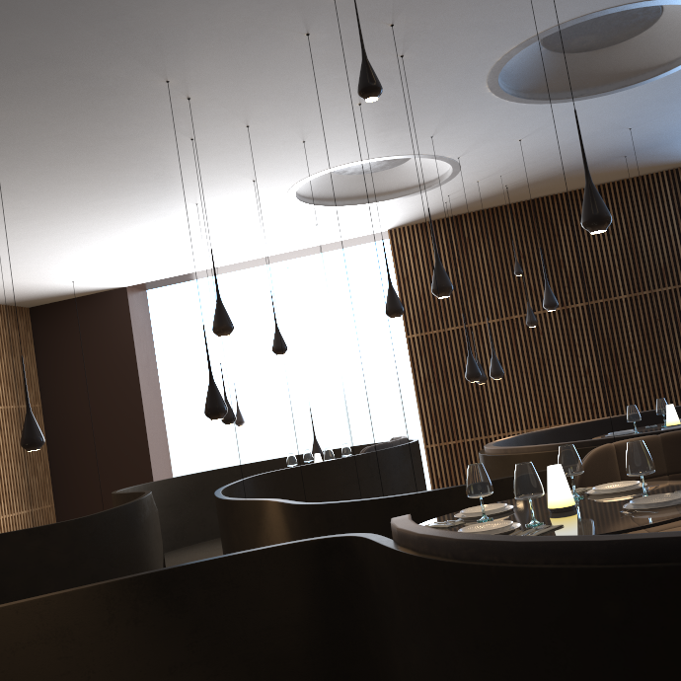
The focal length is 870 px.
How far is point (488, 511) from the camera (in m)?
4.817
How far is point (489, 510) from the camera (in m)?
4.824
